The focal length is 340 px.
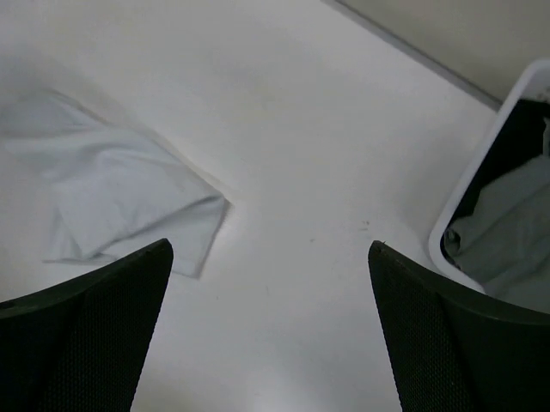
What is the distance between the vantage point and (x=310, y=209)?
0.51 metres

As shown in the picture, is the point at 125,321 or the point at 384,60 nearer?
the point at 125,321

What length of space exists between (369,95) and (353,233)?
22.9 centimetres

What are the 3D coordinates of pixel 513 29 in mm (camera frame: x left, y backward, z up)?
(-320, -463, 242)

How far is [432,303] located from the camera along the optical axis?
3.31 inches

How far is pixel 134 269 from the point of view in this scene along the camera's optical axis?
0.11 metres

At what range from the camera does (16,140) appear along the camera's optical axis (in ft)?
1.64

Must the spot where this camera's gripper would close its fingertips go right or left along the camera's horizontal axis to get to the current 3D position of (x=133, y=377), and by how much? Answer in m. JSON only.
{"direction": "left", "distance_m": 0.044}

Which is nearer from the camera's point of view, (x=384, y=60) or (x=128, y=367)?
(x=128, y=367)

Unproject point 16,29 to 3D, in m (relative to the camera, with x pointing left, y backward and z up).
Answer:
(0.422, -0.531, 0.276)

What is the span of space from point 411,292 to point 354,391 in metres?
0.45

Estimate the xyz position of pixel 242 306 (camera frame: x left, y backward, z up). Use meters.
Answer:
(0.057, -0.482, -0.148)

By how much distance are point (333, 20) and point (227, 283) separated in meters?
0.47

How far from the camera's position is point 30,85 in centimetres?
51.6

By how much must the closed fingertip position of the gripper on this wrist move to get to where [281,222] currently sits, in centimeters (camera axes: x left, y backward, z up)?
(-0.4, -35.8, -1.0)

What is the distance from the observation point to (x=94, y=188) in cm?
48.5

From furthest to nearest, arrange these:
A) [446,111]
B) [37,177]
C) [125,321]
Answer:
[446,111] > [37,177] > [125,321]

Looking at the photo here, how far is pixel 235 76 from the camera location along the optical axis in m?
0.54

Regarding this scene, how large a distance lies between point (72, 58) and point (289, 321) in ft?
1.73

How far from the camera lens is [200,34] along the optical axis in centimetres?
55.1

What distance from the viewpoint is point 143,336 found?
11.8 centimetres

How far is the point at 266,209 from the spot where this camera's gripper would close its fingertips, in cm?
36.0

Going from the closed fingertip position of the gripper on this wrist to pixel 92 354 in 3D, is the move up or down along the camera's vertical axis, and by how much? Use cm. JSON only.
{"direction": "down", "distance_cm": 2.0}

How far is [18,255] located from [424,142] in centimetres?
63.3

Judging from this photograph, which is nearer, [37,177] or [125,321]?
[125,321]

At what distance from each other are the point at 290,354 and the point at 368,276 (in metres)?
0.16

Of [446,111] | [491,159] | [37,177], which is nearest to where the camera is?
[491,159]
